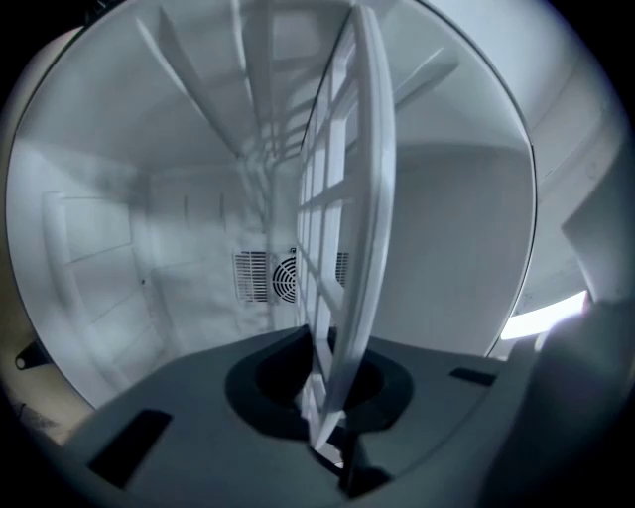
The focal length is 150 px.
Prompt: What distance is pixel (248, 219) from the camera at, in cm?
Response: 19.9

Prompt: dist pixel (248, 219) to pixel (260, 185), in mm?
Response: 51

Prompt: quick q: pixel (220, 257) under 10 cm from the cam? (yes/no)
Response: No

